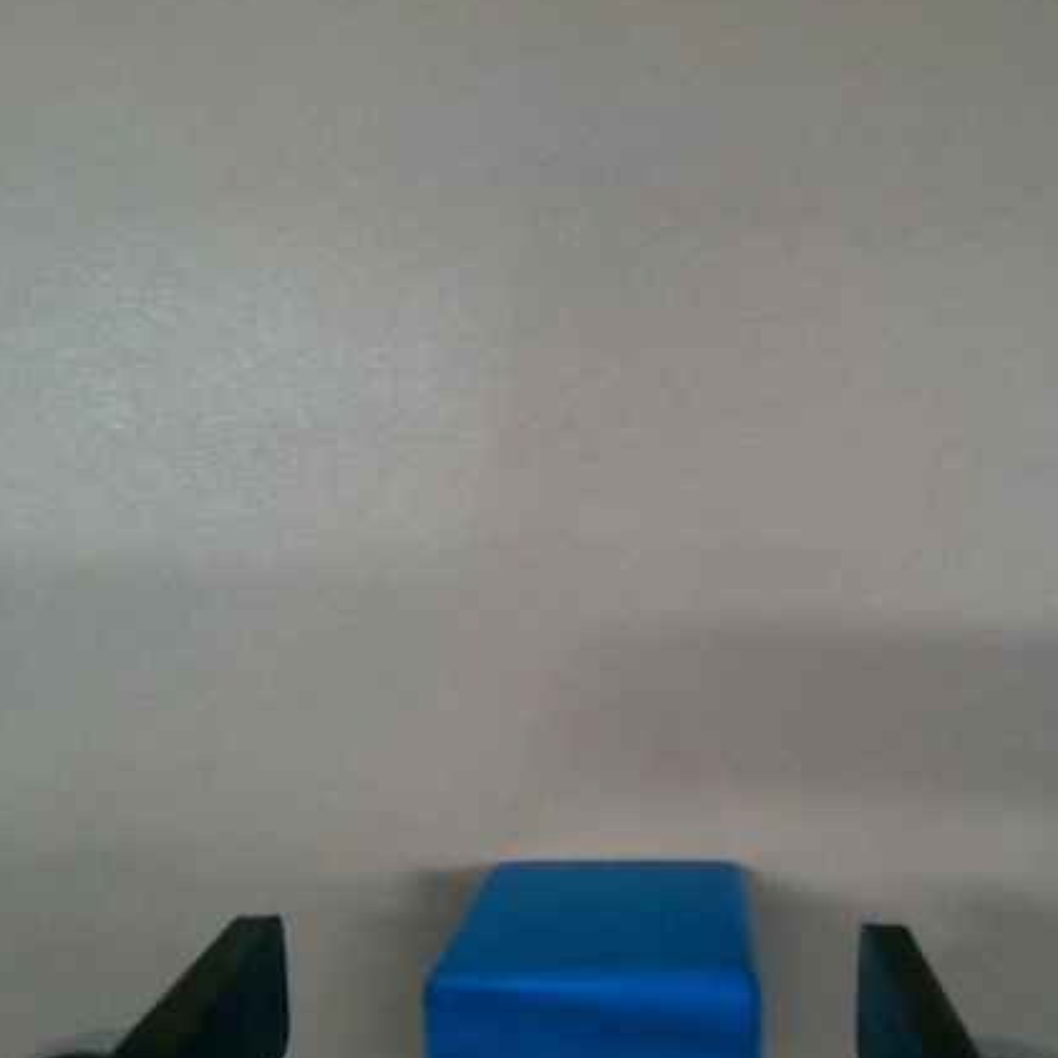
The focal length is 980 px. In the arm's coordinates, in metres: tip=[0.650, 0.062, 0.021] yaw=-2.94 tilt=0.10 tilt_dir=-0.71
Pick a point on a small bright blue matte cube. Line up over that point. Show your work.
Small bright blue matte cube: pixel (593, 1023)
Spot straight below the gripper: (582, 948)
Offset right in the image ≈ 0.004 m
Offset up in the image ≈ -0.002 m
Image right, in the arm's axes = (cos(yaw), sin(yaw)) = (cos(-2.94), sin(-2.94)) = (-0.980, -0.200)
Image up, in the arm's axes = (-sin(yaw), cos(yaw)) = (0.200, -0.980)
Move = offset right · image right + offset up · image up = 0.004 · (-0.980, -0.200) + (-0.002) · (0.200, -0.980) = (-0.004, 0.001) m
Goal = tip + move = (0.650, 0.062) + (-0.004, 0.001) = (0.646, 0.063) m
Distance to move = √((-0.004)² + 0.001²) = 0.004 m
Already lined up (within 0.02 m)? 0.004 < 0.02, so yes
